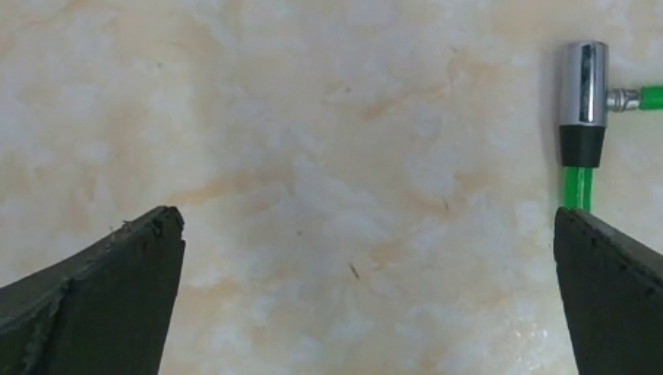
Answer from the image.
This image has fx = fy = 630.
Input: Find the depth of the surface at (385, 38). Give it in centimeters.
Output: Depth: 32.1 cm.
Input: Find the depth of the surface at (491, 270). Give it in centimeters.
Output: 30.6 cm from the camera.
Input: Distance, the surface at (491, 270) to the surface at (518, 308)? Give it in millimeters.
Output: About 22 mm, straight-line.
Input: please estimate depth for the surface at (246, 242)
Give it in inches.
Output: Roughly 13.0 in.
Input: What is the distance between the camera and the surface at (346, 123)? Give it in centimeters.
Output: It's roughly 32.4 cm from the lens.
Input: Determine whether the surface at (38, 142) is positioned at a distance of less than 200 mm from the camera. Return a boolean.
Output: False
